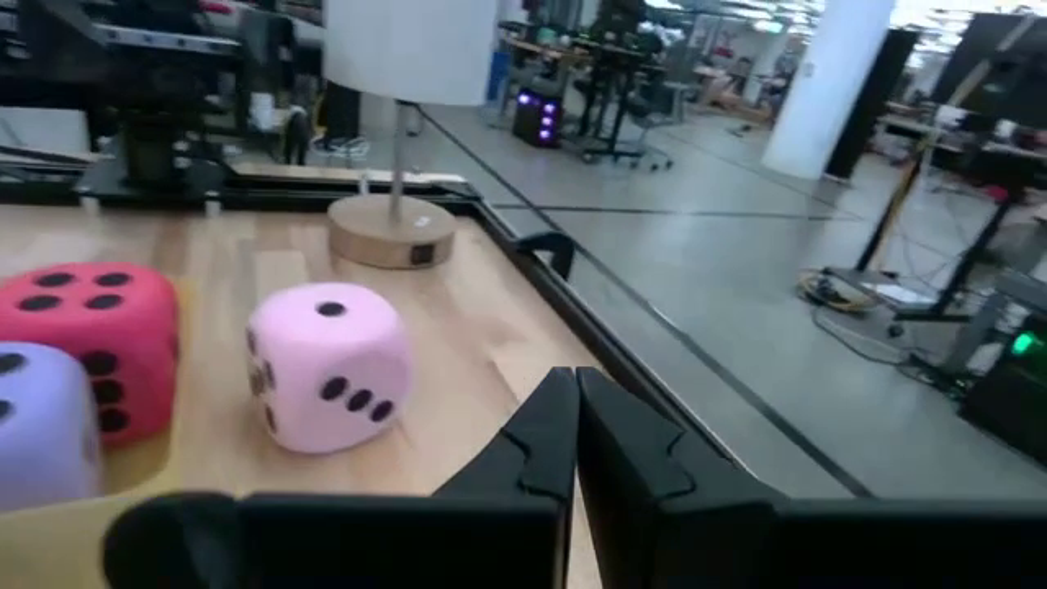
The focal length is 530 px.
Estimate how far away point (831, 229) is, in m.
4.152
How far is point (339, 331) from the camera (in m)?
0.301
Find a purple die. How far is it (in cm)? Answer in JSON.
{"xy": [49, 427], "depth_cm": 21.0}
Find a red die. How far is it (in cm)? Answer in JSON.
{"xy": [92, 310], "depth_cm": 27.3}
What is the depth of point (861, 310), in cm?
287.0
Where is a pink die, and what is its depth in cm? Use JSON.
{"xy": [329, 350], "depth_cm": 28.7}
